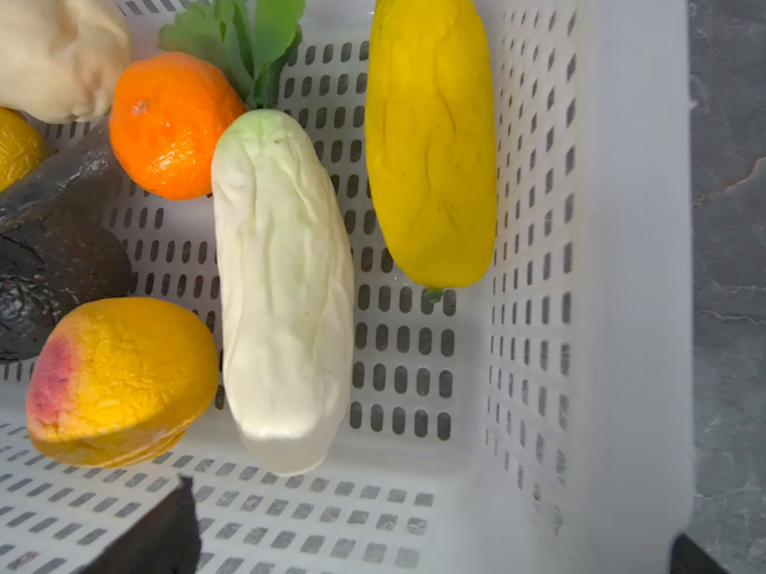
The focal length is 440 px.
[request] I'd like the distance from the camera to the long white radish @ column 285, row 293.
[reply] 156mm.
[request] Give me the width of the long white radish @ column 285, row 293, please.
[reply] 50mm.
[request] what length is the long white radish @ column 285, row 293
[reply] 130mm.
